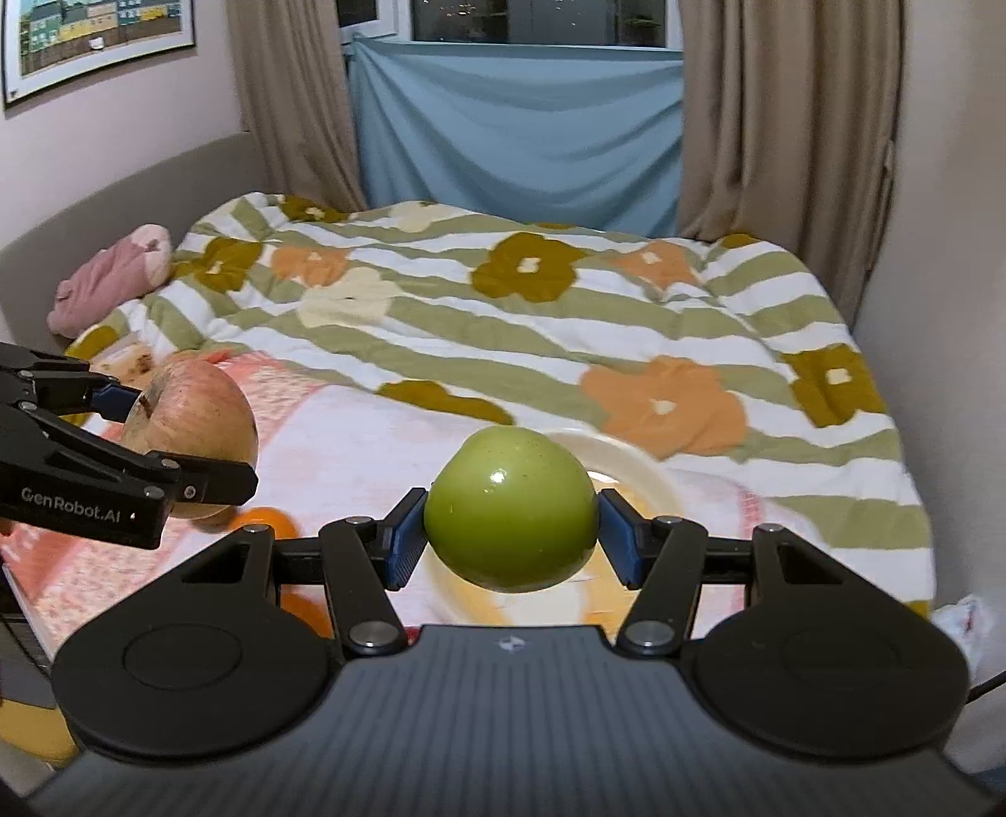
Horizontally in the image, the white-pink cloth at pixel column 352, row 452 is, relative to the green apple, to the left.
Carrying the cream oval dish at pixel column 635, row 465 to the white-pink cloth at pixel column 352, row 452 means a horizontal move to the left in the frame.
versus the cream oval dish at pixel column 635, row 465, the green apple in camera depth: closer
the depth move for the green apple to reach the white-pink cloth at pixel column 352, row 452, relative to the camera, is farther
